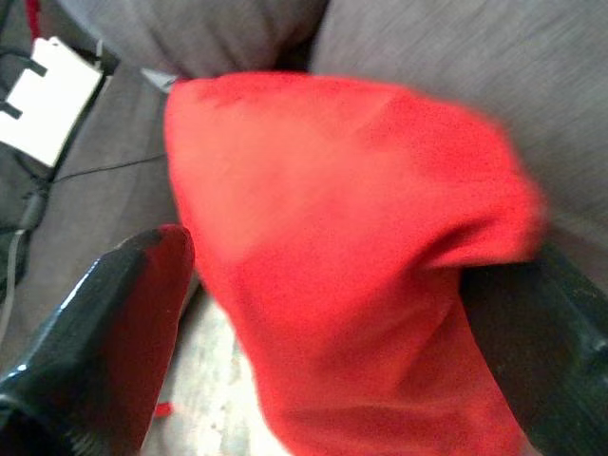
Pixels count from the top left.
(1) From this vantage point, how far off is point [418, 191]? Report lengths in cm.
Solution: ~7.8 cm
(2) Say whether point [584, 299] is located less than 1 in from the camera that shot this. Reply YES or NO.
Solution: NO
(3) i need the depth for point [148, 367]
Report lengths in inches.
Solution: ~2.9 in
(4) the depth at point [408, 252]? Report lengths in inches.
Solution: ~2.9 in
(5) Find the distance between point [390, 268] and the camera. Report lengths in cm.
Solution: ~7.7 cm
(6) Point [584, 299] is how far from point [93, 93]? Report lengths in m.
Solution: ~1.229 m
